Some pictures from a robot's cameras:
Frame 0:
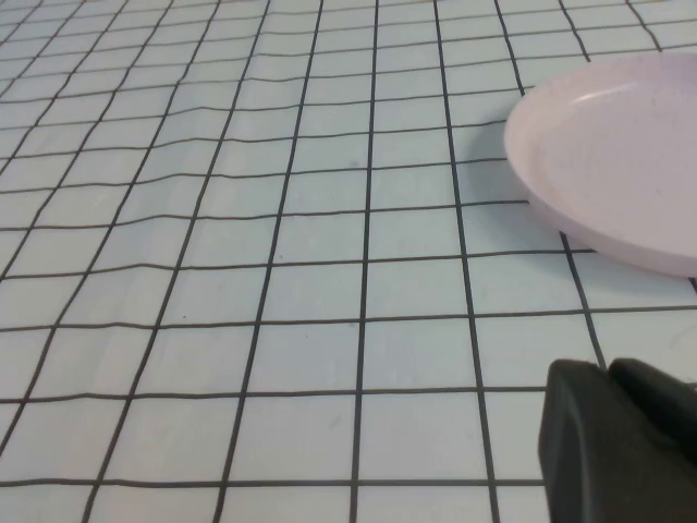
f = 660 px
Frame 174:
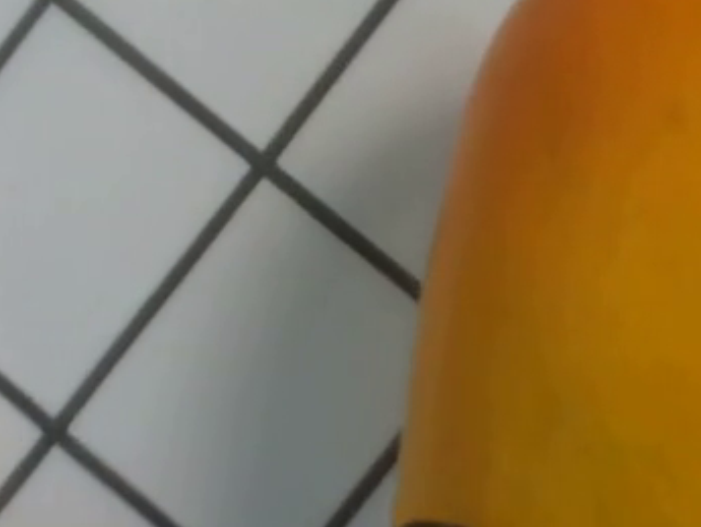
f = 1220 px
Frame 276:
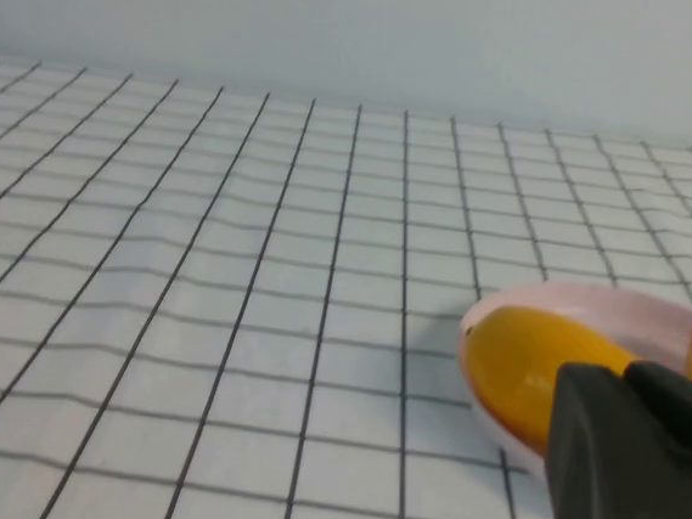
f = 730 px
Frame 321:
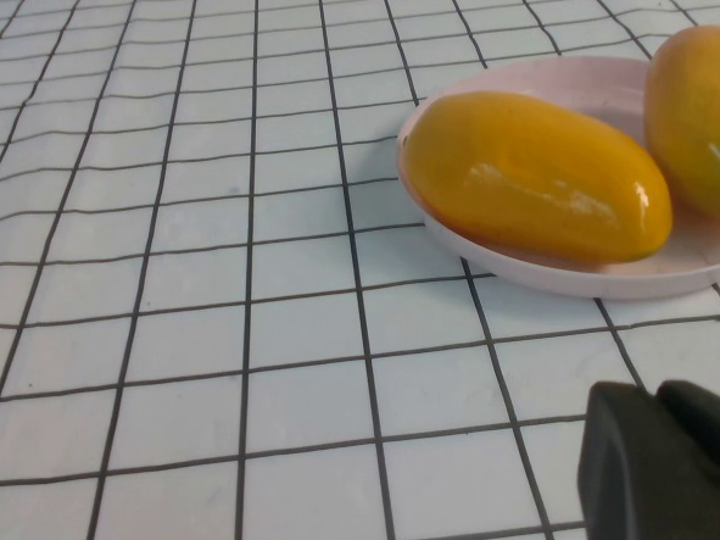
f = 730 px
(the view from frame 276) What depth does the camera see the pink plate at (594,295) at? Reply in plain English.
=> Depth: 18 inches.
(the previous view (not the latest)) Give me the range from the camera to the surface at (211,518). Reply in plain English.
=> 12 inches or so.
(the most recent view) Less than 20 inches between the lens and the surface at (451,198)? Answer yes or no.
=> Yes
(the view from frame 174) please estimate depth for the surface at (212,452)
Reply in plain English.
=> Looks like 7 inches.
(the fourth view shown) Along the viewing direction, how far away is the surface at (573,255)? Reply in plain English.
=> I'd estimate 12 inches.
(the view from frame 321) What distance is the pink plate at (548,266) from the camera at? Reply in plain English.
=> It's about 12 inches away.
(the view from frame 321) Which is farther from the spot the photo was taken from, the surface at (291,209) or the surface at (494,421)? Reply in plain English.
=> Looks like the surface at (291,209).
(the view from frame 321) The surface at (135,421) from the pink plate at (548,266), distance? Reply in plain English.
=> Roughly 7 inches.
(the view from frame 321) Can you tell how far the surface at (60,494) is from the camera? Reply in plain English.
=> Approximately 10 inches.
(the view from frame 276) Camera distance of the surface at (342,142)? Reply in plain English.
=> Depth: 27 inches.
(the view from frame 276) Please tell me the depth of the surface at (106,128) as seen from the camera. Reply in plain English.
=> The camera is 26 inches from the surface at (106,128).
